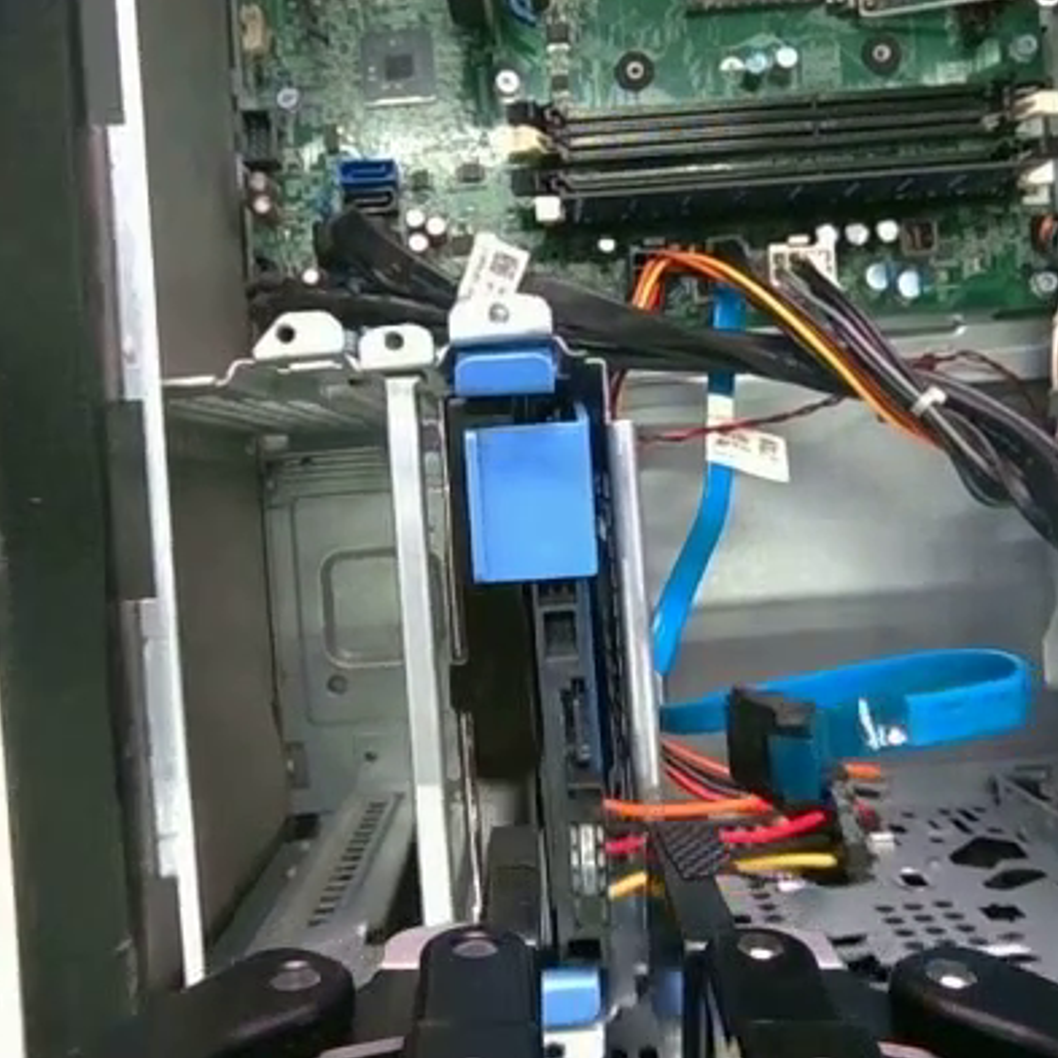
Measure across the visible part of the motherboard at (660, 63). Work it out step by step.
True size ≈ 24.6 cm
Edges: (240, 63), (1045, 63)
Apparent size = 1045 - 240 = 805 px
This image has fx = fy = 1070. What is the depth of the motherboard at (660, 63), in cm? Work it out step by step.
Distance from the camera = focal length × true size / apparent size = 1070 × 24.6 / 805 = 32.7 cm
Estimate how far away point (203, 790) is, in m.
0.236
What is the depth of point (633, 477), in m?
0.193
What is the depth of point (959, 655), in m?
0.205
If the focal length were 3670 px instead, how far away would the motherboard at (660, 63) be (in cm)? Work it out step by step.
Distance from the camera = focal length × true size / apparent size = 3670 × 24.6 / 805 = 112.2 cm
